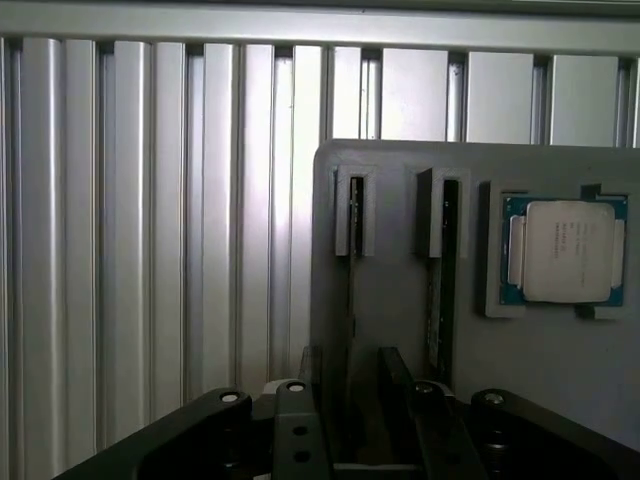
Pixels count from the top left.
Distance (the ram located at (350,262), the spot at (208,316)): 7 cm
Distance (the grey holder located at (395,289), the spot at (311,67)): 11 cm
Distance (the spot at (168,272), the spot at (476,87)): 16 cm
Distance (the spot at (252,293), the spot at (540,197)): 13 cm
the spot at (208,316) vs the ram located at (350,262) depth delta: 3 cm
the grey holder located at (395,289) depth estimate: 17 cm
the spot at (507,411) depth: 9 cm
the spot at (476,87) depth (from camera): 18 cm
